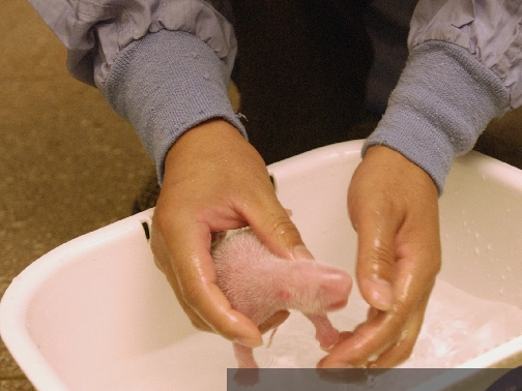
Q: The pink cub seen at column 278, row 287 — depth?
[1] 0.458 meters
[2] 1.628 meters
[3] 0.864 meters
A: [3] 0.864 meters
